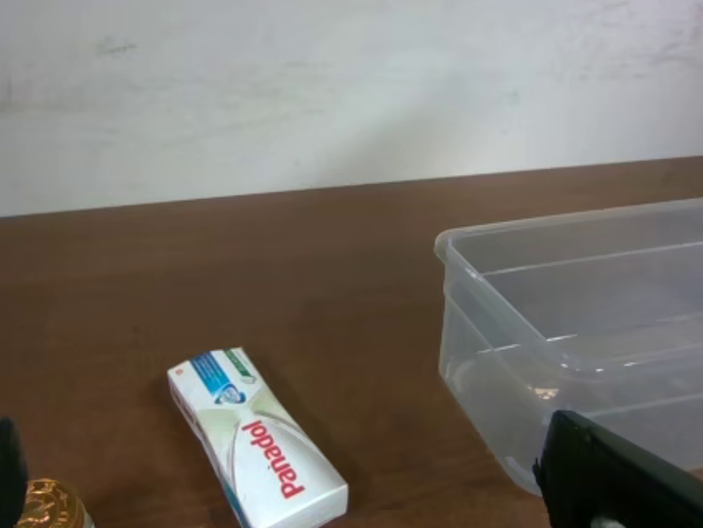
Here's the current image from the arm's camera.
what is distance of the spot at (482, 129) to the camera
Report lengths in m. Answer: I'd estimate 0.673m.
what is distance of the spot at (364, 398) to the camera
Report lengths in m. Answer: I'd estimate 0.352m.
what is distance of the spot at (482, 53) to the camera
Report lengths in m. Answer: I'd estimate 0.625m.
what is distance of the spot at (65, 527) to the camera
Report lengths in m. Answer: I'd estimate 0.201m.
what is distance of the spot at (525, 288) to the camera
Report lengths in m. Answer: I'd estimate 0.367m.
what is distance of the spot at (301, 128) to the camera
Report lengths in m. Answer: I'd estimate 0.601m.
